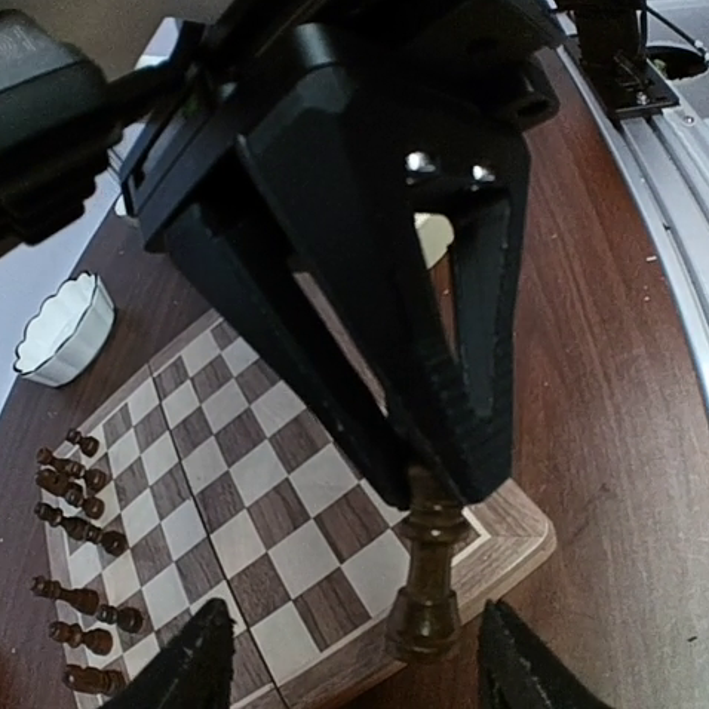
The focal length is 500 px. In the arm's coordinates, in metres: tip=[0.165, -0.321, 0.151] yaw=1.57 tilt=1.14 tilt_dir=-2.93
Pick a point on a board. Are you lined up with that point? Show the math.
Board: at (235, 497)
Going straight down, the gripper lands at: (376, 632)
Error right in the image ≈ -0.125 m
Error up in the image ≈ 0.092 m
Image right, in the arm's axes = (cos(yaw), sin(yaw)) = (cos(1.57), sin(1.57)) = (0.001, 1.000)
Image up, in the arm's axes = (-sin(yaw), cos(yaw)) = (-1.000, 0.001)
Move = error right * image right + error up * image up = -0.125 * (0.001, 1.000) + 0.092 * (-1.000, 0.001) = (-0.092, -0.125) m
Target = tip + move = (0.165, -0.321) + (-0.092, -0.125) = (0.073, -0.446) m
Distance to move = sqrt((-0.092)^2 + (-0.125)^2) = 0.155 m
Lined up (within 0.02 m)? 0.155 >= 0.02, so no
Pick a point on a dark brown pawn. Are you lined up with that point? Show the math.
Dark brown pawn: at (86, 680)
Going straight down, the gripper lands at: (376, 632)
Error right in the image ≈ -0.199 m
Error up in the image ≈ -0.022 m
Image right, in the arm's axes = (cos(yaw), sin(yaw)) = (cos(1.57), sin(1.57)) = (0.001, 1.000)
Image up, in the arm's axes = (-sin(yaw), cos(yaw)) = (-1.000, 0.001)
Move = error right * image right + error up * image up = -0.199 * (0.001, 1.000) + (-0.022) * (-1.000, 0.001) = (0.022, -0.199) m
Target = tip + move = (0.165, -0.321) + (0.022, -0.199) = (0.187, -0.520) m
Distance to move = sqrt(0.022^2 + (-0.199)^2) = 0.200 m
Lined up (within 0.02 m)? 0.200 >= 0.02, so no
